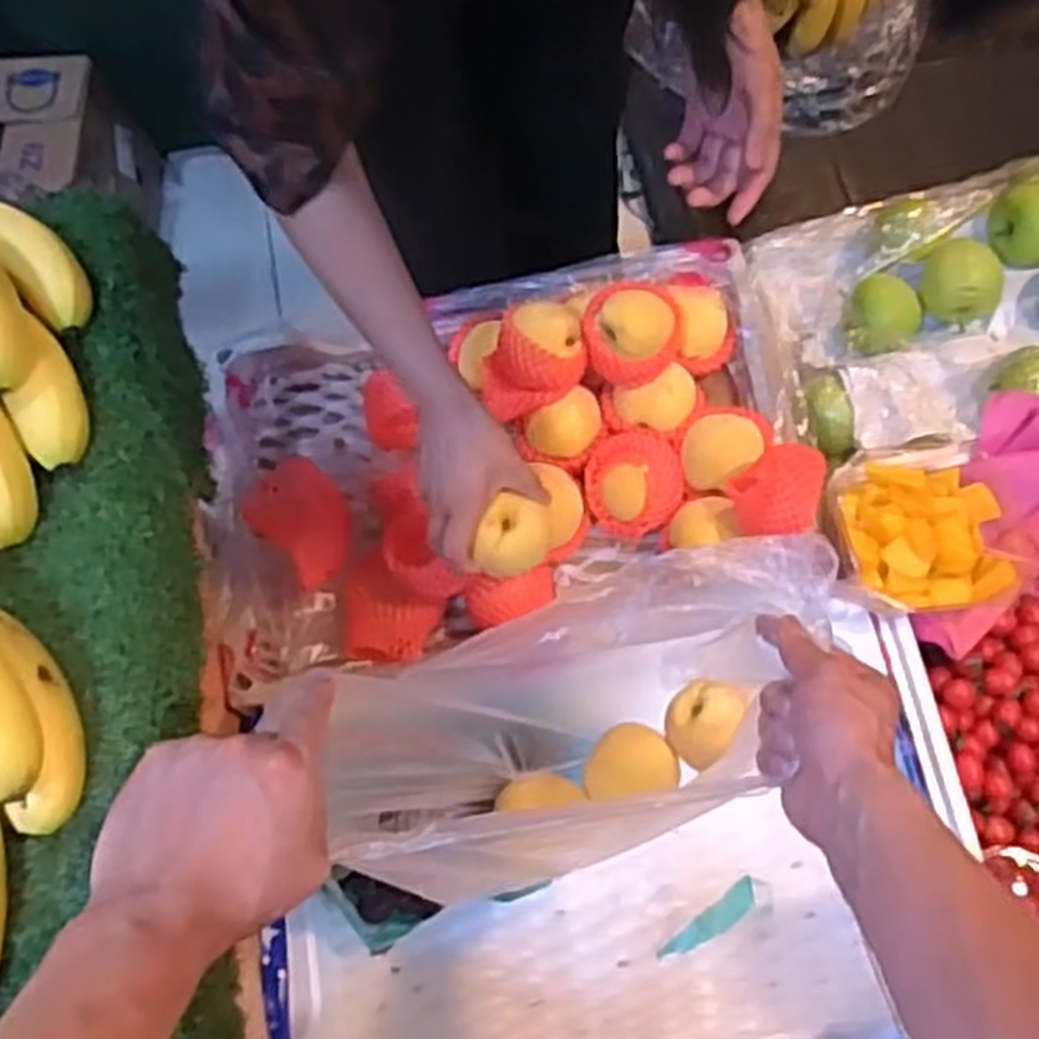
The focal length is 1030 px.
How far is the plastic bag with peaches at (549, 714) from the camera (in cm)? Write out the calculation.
Edges: (329, 820), (831, 629)
Real size ≈ 35.2 cm
Apparent size = √((831 − 329)² + (820 − 629)²) = 537 px
Distance = focal length × real size / apparent size = 1030 × 35.2 / 537 = 67.5 cm
